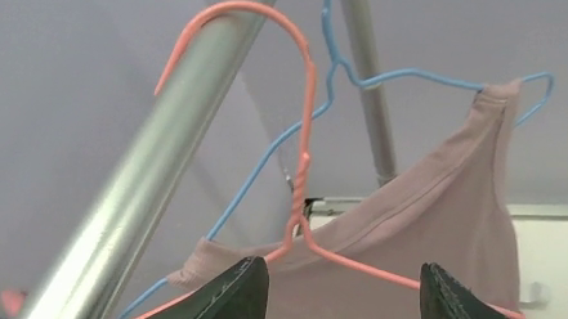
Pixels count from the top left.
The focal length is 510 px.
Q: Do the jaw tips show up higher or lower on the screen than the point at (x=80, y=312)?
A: The jaw tips are higher in the picture.
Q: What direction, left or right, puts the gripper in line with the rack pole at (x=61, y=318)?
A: Hmm, left.
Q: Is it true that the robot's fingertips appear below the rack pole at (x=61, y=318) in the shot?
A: No.
